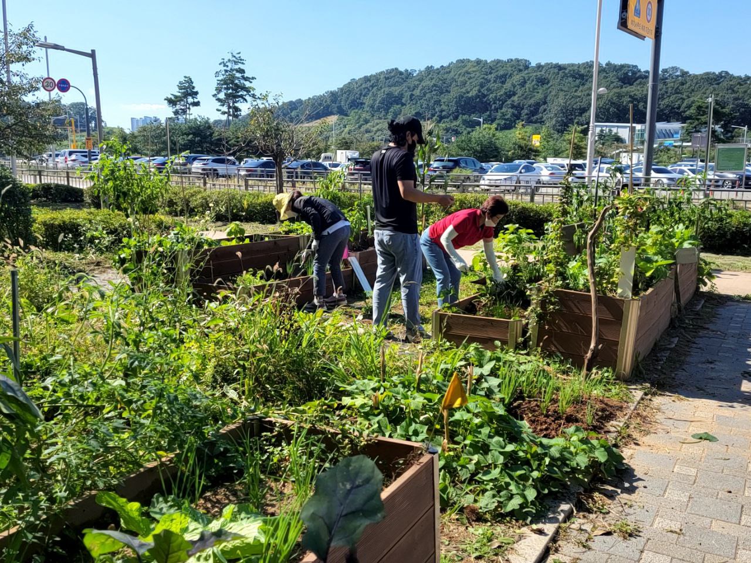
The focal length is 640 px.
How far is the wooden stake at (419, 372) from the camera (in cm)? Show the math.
Edge pixels: (421, 351), (416, 388)
Real span across the line of sight: about 19.0 cm
Span in pixels = sqrt((421 - 416)^2 + (388 - 351)^2) = 37 px
Distance = focal length * real span / span in pixels = 640 * 19.0 / 37 = 328.6 cm
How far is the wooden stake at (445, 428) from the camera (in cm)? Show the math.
Edge pixels: (445, 409), (445, 452)
Real span across the line of sight: about 20.2 cm
Span in pixels = 452 - 409 = 43 px
Distance = focal length * real span / span in pixels = 640 * 20.2 / 43 = 300.7 cm
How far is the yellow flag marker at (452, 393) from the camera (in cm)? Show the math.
Edge pixels: (456, 372), (442, 409)
Real span across the line of sight: about 15.9 cm
Span in pixels = sqrt((456 - 442)^2 + (409 - 372)^2) = 40 px
Distance = focal length * real span / span in pixels = 640 * 15.9 / 40 = 254.4 cm
